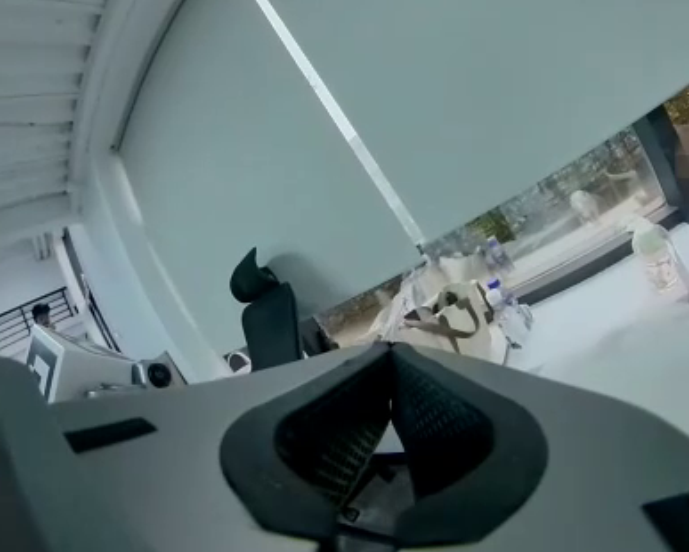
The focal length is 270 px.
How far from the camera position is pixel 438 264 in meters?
1.220

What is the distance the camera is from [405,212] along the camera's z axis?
83.0 cm

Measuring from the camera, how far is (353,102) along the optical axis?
2.473ft

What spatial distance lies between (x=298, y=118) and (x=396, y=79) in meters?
0.393

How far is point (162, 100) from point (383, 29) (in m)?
1.402

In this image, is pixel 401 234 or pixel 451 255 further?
pixel 451 255

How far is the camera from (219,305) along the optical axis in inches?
63.64

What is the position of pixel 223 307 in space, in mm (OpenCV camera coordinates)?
(-714, 199, 1599)

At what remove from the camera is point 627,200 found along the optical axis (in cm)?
66.2

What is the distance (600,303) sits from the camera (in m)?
0.583

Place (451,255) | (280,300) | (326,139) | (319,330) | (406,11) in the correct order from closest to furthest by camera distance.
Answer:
(406,11), (326,139), (280,300), (451,255), (319,330)

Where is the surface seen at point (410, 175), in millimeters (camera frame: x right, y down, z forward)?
(200, -306, 768)

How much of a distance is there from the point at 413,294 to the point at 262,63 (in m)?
1.214

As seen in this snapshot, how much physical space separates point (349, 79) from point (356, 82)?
31mm

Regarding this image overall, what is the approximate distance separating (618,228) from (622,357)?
0.556 metres

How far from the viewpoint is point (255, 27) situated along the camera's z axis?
2.631 ft

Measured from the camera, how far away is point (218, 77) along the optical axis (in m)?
0.988

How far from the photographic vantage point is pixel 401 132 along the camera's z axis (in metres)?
0.723

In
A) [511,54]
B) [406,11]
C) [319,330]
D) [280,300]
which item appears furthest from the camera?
[319,330]

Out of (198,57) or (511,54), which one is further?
(198,57)

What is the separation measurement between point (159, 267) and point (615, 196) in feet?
8.888

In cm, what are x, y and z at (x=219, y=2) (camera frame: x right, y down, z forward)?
(-66.5, -121.6, 83.0)

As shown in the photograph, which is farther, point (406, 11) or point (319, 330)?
point (319, 330)
